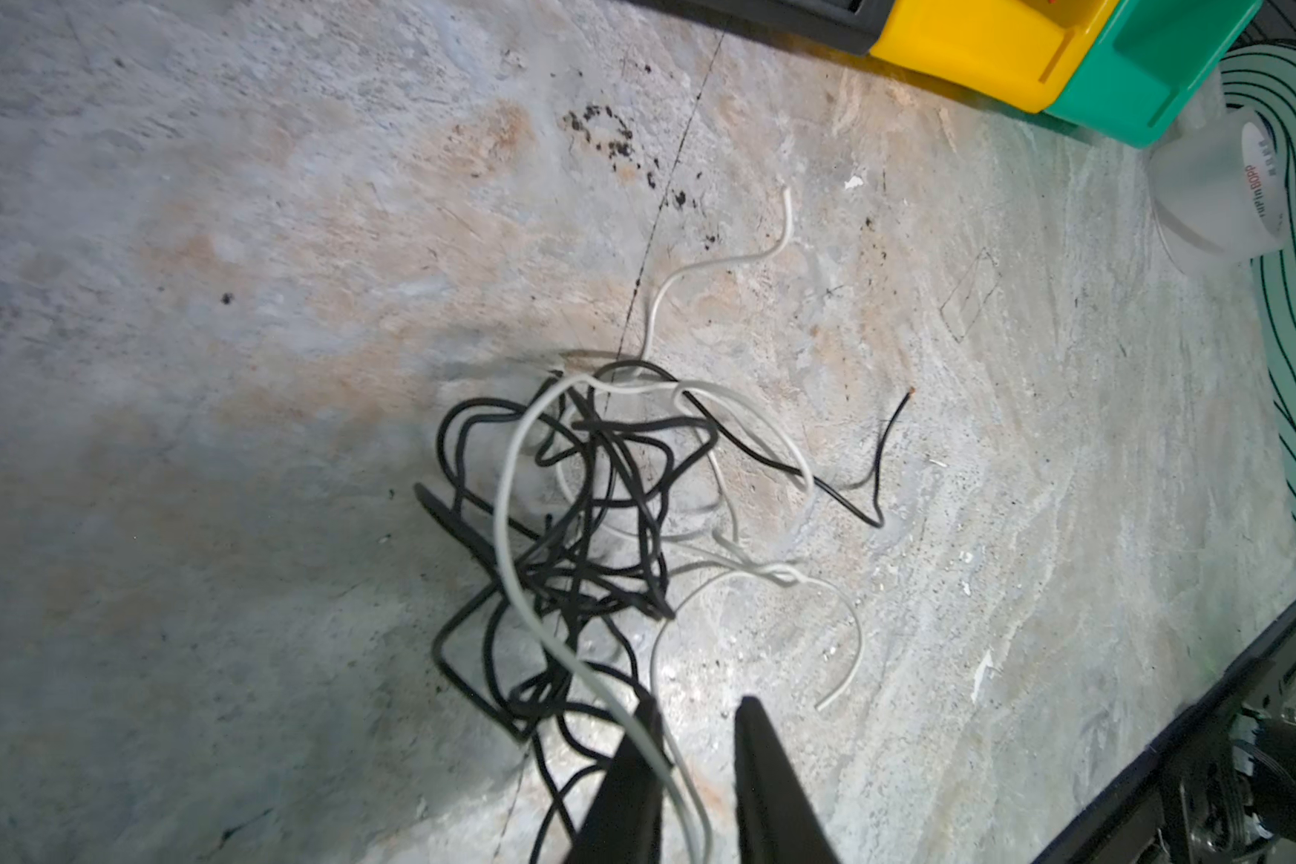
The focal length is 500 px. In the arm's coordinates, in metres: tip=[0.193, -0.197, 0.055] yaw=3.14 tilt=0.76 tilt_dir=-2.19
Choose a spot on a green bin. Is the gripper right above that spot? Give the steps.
Green bin: at (1179, 18)
Spot straight below the gripper: (602, 652)
Error right in the image ≈ 0.298 m
Error up in the image ≈ 0.278 m
Image right, in the arm's axes = (cos(yaw), sin(yaw)) = (cos(3.14), sin(3.14)) = (-1.000, 0.002)
Image up, in the arm's axes = (-sin(yaw), cos(yaw)) = (-0.002, -1.000)
Move = error right × image right + error up × image up = 0.298 × (-1.000, 0.002) + 0.278 × (-0.002, -1.000) = (-0.299, -0.277) m
Goal = tip + move = (0.193, -0.197) + (-0.299, -0.277) = (-0.106, -0.474) m
Length of the move = √((-0.299)² + (-0.277)²) = 0.408 m
Lined up (within 0.02 m)? 0.408 ≥ 0.02, so no
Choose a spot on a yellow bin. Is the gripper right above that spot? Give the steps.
Yellow bin: at (1001, 33)
Spot straight below the gripper: (602, 652)
Error right in the image ≈ 0.145 m
Error up in the image ≈ 0.209 m
Image right, in the arm's axes = (cos(yaw), sin(yaw)) = (cos(3.14), sin(3.14)) = (-1.000, 0.002)
Image up, in the arm's axes = (-sin(yaw), cos(yaw)) = (-0.002, -1.000)
Move = error right × image right + error up × image up = 0.145 × (-1.000, 0.002) + 0.209 × (-0.002, -1.000) = (-0.145, -0.209) m
Goal = tip + move = (0.193, -0.197) + (-0.145, -0.209) = (0.048, -0.406) m
Length of the move = √((-0.145)² + (-0.209)²) = 0.254 m
Lined up (within 0.02 m)? 0.254 ≥ 0.02, so no
